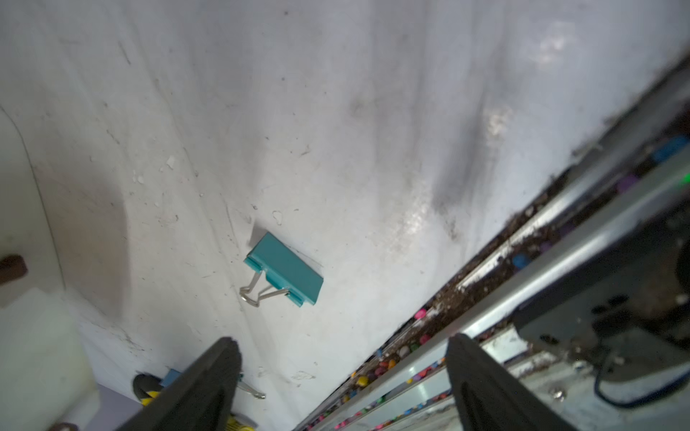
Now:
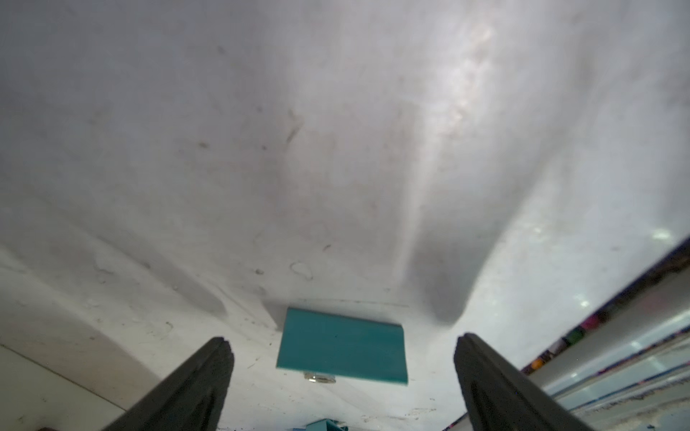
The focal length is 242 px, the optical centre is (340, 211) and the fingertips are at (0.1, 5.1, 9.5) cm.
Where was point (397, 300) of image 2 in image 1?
[318, 260]
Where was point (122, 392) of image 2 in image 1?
[83, 261]
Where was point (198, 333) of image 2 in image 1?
[191, 232]
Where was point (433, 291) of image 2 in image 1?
[339, 261]
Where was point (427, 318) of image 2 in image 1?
[332, 280]
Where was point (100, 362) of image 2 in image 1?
[95, 225]
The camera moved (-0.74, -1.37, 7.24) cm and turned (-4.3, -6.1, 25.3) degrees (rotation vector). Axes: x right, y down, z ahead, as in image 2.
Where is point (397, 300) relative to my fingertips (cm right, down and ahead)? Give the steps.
Match in image 1: (318, 260)
Lens distortion: small
Without the rotation = (318, 260) rotated by (4.3, 6.1, -25.3) degrees = (362, 241)
Parallax in y = 241 - 300 = -59 px
Pixels from centre = 241 - 211 = 30 px
Depth = (focal length × move down - pixels from centre × move ahead) / parallax = (242 × (-1.37) - 30 × 7.24) / (-59) = (-331.54 - 217.2) / (-59) = -548.74 / (-59) = 9.3 cm
Right of the camera ≈ 2.2 cm
Down from the camera ≈ 3.2 cm
From the fingertips = (right, down, depth) - fingertips = (2.2, 3.2, 9.3) - (0.1, 5.1, 9.5) = (2.1, -1.9, -0.2) cm
Between the fingers? maybe
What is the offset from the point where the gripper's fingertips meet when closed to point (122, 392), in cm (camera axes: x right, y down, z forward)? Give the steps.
Match in image 1: (83, 261)
Lens distortion: small, but non-square pixels can throw off triangulation
Depth by eye ≈ 21.1 cm
Right of the camera ≈ -19.1 cm
Down from the camera ≈ 14.8 cm
From the fingertips = (right, down, depth) - fingertips = (-19.1, 14.8, 21.1) - (0.1, 5.1, 9.5) = (-19.2, 9.7, 11.6) cm
Between the fingers? no
